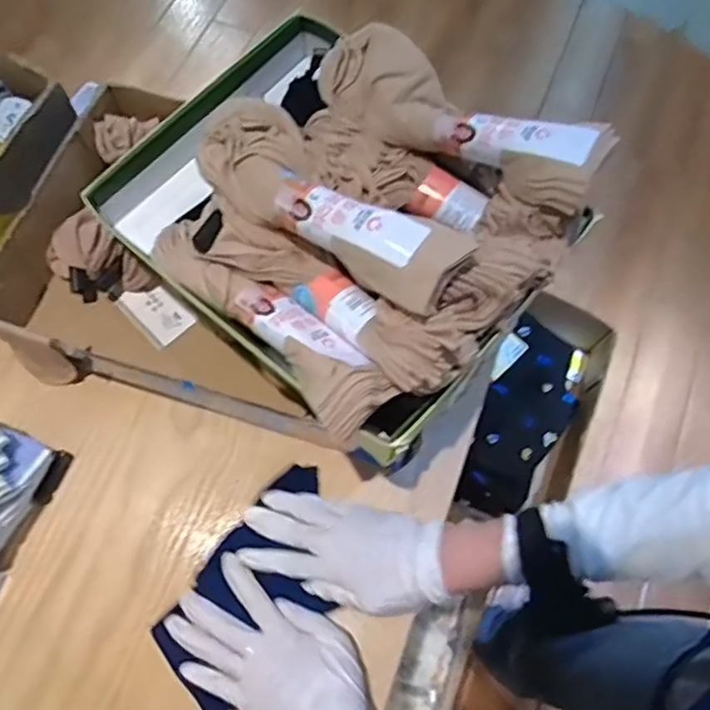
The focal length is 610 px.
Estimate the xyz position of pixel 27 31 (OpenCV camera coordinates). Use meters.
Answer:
(-1.223, -1.211, 2.289)

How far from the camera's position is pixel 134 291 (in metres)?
0.631

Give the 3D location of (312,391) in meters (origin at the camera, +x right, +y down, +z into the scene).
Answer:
(-0.030, 0.025, 0.427)

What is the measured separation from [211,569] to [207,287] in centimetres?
24.2

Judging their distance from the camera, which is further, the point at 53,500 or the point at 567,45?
the point at 567,45

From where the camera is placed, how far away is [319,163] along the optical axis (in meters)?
0.479

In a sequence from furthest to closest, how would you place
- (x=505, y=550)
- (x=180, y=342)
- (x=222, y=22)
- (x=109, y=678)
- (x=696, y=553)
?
(x=222, y=22), (x=180, y=342), (x=109, y=678), (x=505, y=550), (x=696, y=553)

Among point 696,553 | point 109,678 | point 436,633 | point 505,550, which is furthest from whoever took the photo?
point 436,633

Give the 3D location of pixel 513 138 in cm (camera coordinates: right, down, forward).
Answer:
(11.4, -15.6, 44.0)

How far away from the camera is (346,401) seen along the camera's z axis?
40.8 cm

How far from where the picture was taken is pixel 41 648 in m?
0.520

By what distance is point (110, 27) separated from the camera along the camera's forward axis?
234.0 centimetres

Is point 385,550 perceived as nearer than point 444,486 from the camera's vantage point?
Yes

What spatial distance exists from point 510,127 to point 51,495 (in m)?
0.503

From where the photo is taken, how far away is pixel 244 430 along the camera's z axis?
1.913ft

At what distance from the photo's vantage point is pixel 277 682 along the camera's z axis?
1.560 feet

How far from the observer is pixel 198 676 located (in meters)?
0.490

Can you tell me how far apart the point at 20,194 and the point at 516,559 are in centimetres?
57.4

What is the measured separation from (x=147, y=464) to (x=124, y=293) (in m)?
0.181

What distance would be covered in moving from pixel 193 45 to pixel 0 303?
79.42 inches

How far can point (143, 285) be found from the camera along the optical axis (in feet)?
2.070

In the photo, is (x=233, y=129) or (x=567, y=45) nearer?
(x=233, y=129)

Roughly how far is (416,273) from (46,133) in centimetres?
44.3
